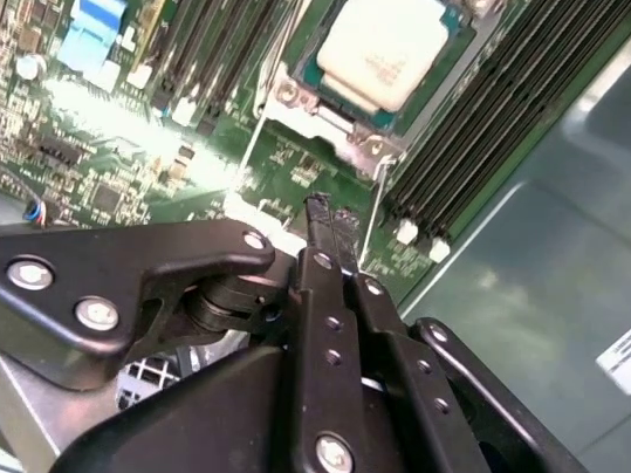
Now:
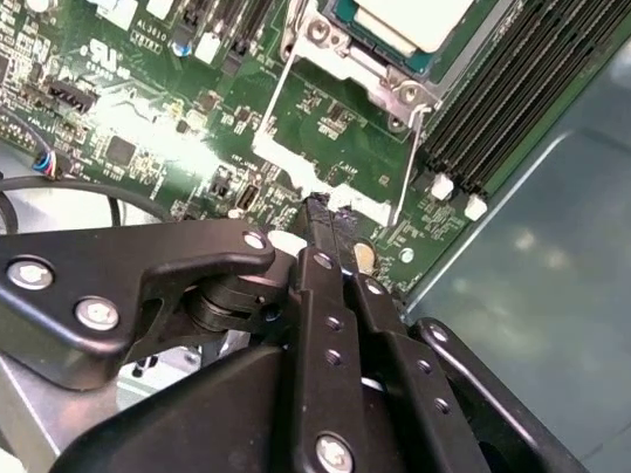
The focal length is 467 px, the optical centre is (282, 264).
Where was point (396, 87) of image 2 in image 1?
[362, 141]
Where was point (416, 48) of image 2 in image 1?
[379, 108]
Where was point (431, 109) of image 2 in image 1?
[396, 160]
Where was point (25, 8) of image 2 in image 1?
[16, 74]
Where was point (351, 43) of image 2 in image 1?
[319, 103]
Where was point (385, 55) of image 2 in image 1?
[351, 113]
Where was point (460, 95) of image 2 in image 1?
[423, 148]
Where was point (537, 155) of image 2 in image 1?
[498, 200]
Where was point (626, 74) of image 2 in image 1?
[576, 131]
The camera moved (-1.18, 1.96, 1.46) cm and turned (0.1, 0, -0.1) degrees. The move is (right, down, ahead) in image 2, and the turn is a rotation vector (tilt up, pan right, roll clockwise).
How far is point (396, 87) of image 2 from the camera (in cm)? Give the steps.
In image 1: (362, 141)
Lens distortion: small
Corrected for the turn = (362, 141) rotated by (-0.1, 0, 0.1) degrees = (362, 142)
Shift in y = 142 - 87 = 55 px
Pixels from centre = 142 - 264 = -122 px
Depth = (focal length × move down - pixels from centre × move ahead) / shift = (467 × 1.96 - (-122) × 1.46) / 55 = (915.32 - (-178.12)) / 55 = 1093.44 / 55 = 19.9 cm
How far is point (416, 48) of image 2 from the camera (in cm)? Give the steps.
In image 1: (379, 108)
Lens distortion: small
Corrected for the turn = (379, 108) rotated by (-0.1, 0, 0.1) degrees = (379, 109)
Shift in y = 109 - 48 = 61 px
Pixels from centre = 109 - 264 = -155 px
Depth = (focal length × move down - pixels from centre × move ahead) / shift = (467 × 1.96 - (-155) × 1.46) / 61 = (915.32 - (-226.3)) / 61 = 1141.62 / 61 = 18.7 cm
